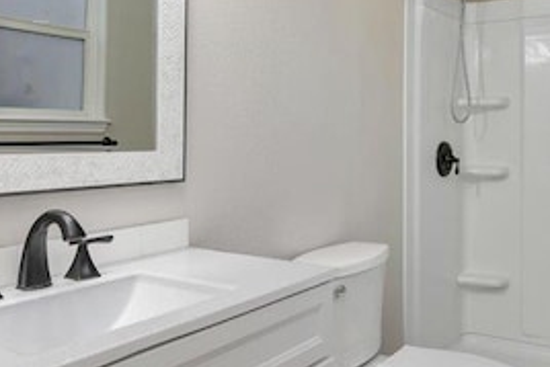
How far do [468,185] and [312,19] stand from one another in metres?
1.46

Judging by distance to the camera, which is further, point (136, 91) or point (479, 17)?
point (479, 17)

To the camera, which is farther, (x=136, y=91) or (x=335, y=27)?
(x=335, y=27)

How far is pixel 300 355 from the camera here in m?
1.33

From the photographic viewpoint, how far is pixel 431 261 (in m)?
2.78

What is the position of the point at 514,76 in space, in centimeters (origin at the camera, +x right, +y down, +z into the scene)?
(119, -53, 292)

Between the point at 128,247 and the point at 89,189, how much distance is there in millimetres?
168

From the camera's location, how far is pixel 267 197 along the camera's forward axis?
1923 mm

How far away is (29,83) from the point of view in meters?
1.34

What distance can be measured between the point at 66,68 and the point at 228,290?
61cm

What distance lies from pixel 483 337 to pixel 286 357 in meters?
2.07

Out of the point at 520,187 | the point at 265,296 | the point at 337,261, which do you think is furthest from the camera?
the point at 520,187

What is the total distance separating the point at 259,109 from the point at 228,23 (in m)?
0.27

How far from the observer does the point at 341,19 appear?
2.21 metres

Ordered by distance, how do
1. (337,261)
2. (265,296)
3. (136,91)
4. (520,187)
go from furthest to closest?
(520,187), (337,261), (136,91), (265,296)

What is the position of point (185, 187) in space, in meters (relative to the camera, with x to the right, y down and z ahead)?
(-0.22, 0.01, 1.66)

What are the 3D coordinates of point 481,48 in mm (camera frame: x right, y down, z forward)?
(1051, -688, 3005)

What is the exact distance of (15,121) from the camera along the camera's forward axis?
1310mm

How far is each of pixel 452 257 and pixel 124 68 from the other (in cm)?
203

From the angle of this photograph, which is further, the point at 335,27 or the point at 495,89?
the point at 495,89

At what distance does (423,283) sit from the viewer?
107 inches

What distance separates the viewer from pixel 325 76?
214 cm

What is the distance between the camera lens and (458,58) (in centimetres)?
298
